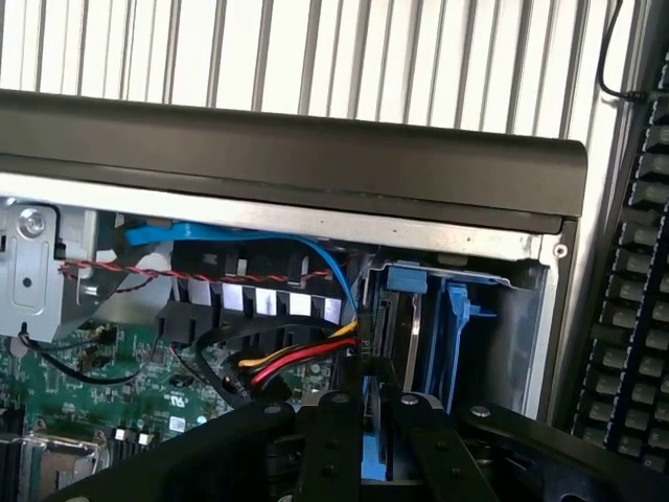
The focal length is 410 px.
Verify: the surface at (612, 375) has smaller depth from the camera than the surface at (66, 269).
No
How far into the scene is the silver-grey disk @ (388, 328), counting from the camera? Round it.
Around 7 inches
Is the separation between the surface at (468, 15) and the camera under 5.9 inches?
No
